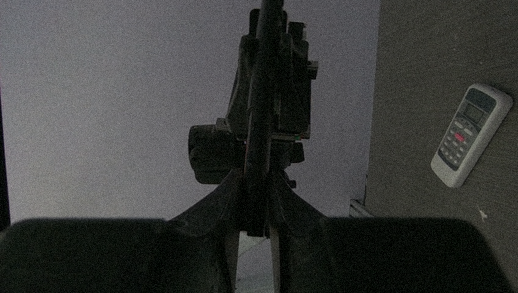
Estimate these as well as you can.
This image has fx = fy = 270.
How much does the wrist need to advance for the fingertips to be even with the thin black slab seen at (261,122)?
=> 1.2 cm
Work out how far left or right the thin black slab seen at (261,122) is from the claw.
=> 0.4 cm to the right
